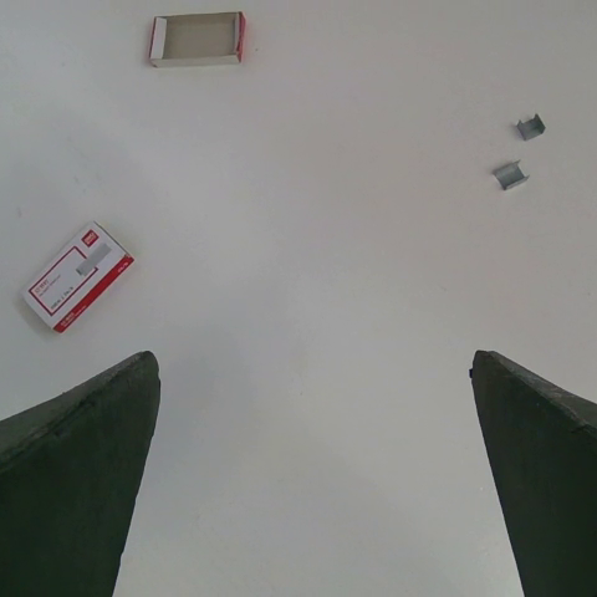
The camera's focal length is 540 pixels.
How far forward along the gripper's pointing direction does the small red-and-white box at column 92, row 260 sit relative to the gripper's fingertips in cm? Answer: The small red-and-white box at column 92, row 260 lies ahead of the gripper tips, along the gripper axis, by 16.6 cm.
Align with the small red-and-white box at column 92, row 260: left or right? Answer: Compared with the jaws, the small red-and-white box at column 92, row 260 is off to the left.
